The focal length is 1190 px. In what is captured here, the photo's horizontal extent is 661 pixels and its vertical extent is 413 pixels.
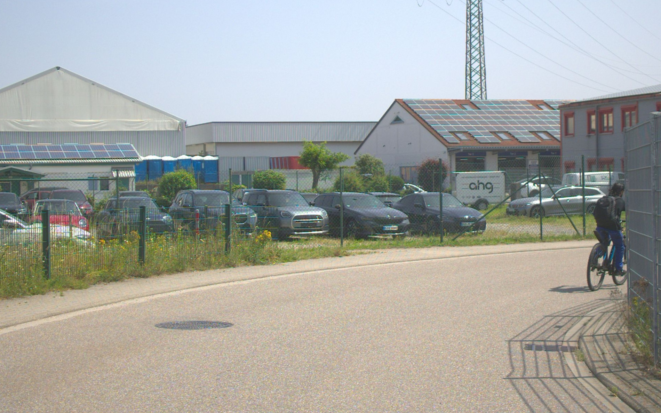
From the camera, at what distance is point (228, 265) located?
20.5m

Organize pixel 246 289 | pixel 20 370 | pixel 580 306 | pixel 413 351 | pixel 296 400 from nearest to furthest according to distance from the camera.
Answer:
1. pixel 296 400
2. pixel 20 370
3. pixel 413 351
4. pixel 580 306
5. pixel 246 289

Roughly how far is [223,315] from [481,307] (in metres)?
3.42

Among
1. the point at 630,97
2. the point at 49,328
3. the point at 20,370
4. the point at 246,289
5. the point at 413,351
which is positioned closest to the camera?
the point at 20,370

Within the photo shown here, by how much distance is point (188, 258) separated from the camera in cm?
1975

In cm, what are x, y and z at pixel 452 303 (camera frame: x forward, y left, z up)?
(1585, -162, -128)

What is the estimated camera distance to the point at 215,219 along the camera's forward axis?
21.9m

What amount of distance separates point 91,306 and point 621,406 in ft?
26.2

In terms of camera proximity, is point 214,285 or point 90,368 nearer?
point 90,368

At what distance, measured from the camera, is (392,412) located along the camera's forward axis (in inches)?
325

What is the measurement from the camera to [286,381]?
31.1ft

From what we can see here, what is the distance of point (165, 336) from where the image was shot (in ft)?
40.0

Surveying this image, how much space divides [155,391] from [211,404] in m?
0.76

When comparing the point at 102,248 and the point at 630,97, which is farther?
the point at 630,97

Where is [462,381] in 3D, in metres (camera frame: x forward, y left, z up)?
(9.57, -1.06, -1.39)

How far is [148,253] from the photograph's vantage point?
1942 centimetres

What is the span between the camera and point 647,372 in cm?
988

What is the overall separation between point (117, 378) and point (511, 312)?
6780mm

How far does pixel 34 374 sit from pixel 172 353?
1.54 m

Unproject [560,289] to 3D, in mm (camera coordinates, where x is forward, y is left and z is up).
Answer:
(18154, -3506, -1257)

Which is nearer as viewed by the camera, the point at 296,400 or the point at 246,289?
the point at 296,400

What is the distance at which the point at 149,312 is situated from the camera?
564 inches

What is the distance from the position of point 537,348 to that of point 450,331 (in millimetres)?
1506
